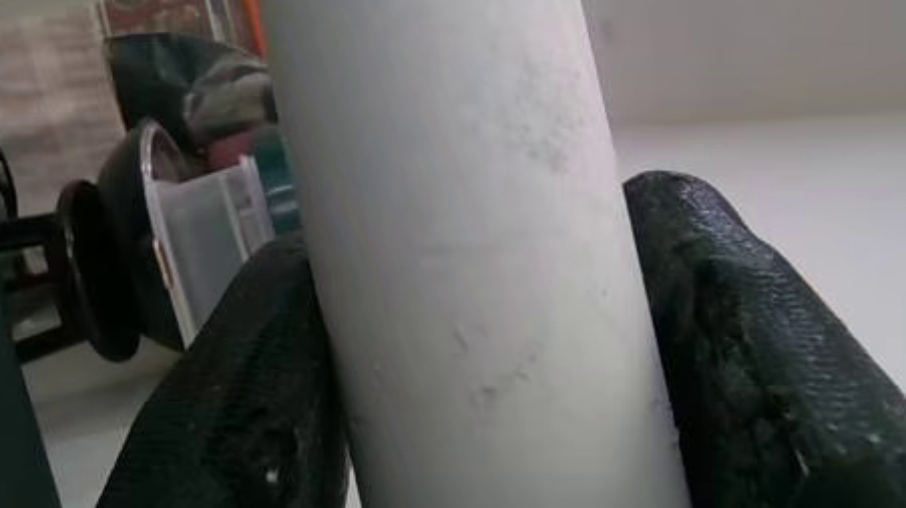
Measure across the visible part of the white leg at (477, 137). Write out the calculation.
Real size ≈ 2.6 cm
Edges: (298, 175), (602, 111)
Size in pixels = √((602 - 298)² + (175 - 111)²) = 311 px
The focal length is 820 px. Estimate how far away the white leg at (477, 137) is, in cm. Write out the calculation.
Depth = focal length · real size / size in pixels = 820 · 2.6 / 311 = 6.9 cm
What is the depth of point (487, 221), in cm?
6.4
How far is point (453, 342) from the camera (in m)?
0.07
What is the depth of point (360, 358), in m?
0.07
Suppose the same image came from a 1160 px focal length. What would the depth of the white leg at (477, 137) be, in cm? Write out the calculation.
Depth = focal length · real size / size in pixels = 1160 · 2.6 / 311 = 9.7 cm
